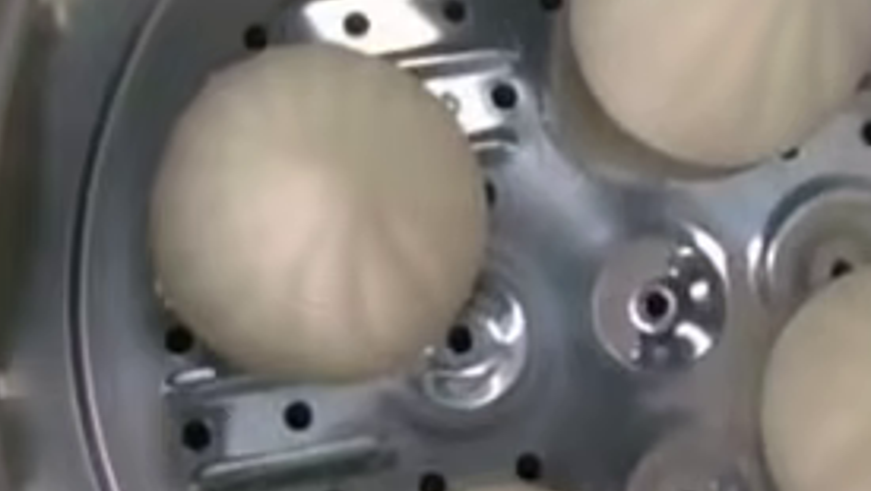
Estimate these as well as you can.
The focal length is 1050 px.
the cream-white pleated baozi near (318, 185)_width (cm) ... 7
